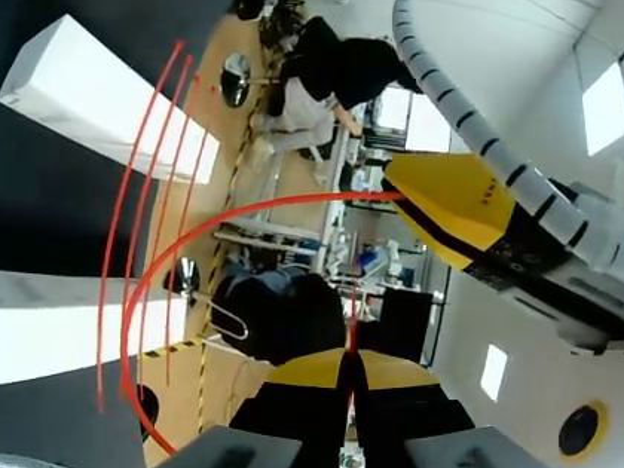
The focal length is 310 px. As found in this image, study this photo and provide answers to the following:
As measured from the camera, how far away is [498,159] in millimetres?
63

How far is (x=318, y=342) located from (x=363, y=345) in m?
0.241

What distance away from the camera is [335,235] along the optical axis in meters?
1.889

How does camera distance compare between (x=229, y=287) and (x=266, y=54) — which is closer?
(x=229, y=287)

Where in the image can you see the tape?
[204, 229]

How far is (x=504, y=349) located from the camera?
2856 millimetres

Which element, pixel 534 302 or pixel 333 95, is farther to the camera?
pixel 333 95

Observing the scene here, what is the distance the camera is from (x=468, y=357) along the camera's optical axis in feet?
13.014

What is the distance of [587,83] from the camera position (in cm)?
162.7

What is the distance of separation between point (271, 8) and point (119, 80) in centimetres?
208.8

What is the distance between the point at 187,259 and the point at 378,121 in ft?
5.609

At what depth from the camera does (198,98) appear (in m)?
1.524

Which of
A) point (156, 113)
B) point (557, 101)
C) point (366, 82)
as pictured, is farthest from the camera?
point (557, 101)

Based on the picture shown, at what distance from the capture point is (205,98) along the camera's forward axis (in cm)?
158.2

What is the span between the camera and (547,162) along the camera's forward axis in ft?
8.134

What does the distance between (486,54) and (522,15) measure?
2.281 feet

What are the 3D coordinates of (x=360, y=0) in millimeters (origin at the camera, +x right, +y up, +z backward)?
(360, 2055, -2187)

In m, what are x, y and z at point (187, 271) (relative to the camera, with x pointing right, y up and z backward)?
(-0.730, -0.221, -1.731)
